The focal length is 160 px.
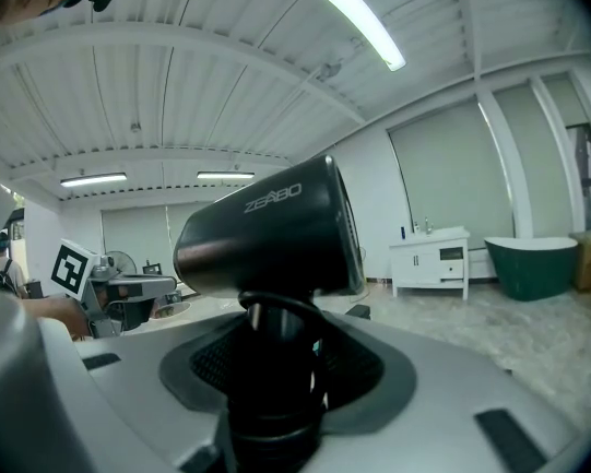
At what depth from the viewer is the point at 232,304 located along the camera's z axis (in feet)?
9.62

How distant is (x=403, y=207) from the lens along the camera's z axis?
89.79 inches

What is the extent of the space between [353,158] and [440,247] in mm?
2032

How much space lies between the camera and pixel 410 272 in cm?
189.4

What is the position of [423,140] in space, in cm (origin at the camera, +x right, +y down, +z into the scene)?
(195.8, -144.7, 194.4)

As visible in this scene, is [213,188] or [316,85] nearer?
[316,85]

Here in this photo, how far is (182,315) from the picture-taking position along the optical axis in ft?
5.76

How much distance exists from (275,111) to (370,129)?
5.336 feet

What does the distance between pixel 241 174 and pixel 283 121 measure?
4.421 ft

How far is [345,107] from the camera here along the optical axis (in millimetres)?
1849

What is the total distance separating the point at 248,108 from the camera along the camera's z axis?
70.13 inches

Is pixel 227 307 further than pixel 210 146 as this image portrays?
Yes

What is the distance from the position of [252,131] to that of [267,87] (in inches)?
34.70

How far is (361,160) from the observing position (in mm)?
2656

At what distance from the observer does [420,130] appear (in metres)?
1.93

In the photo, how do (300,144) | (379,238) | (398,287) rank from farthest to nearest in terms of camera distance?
(300,144)
(379,238)
(398,287)

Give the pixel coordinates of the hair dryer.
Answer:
(263, 240)

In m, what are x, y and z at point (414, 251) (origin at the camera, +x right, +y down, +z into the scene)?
(1.491, 0.195, 1.825)
